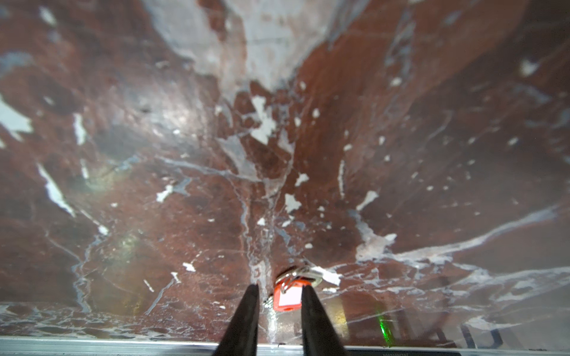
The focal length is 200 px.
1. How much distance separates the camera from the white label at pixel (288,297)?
Its depth is about 4.9 inches.
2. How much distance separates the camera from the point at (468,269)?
Its depth is about 4.4 inches.
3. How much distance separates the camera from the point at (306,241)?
Its depth is about 3.6 inches.
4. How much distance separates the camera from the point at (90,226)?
Its depth is about 3.2 inches.
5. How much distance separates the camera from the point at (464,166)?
Its depth is about 2.6 inches.
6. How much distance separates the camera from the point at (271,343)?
Its depth is about 8.2 inches.
